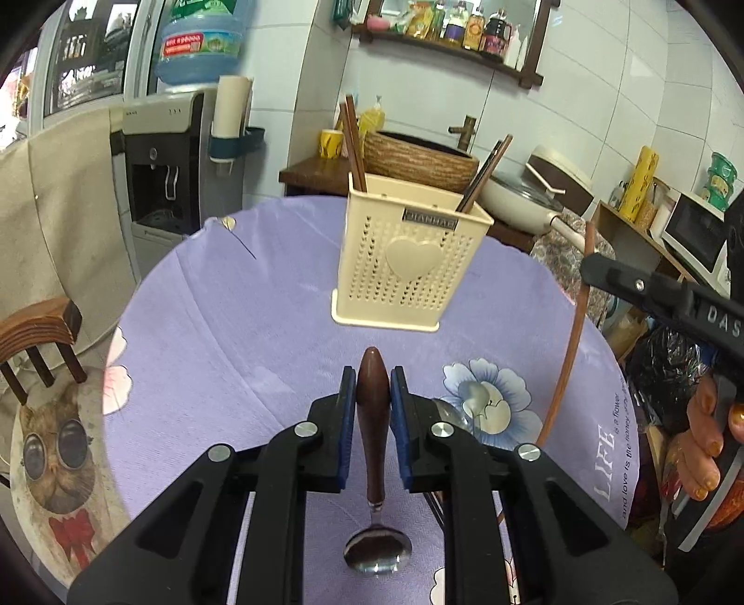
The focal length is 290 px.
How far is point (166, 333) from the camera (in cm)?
25.2
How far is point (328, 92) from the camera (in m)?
0.869
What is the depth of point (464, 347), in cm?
33.8
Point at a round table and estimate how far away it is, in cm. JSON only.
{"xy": [232, 298], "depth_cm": 31.7}
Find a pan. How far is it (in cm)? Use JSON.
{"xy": [525, 199], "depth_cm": 68.2}
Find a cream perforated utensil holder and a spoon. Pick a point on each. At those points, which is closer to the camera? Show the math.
Cream perforated utensil holder: at (409, 270), depth ≈ 28.7 cm
Spoon: at (372, 419), depth ≈ 12.0 cm
Comparison: 12.0 < 28.7
Closer to the camera: spoon
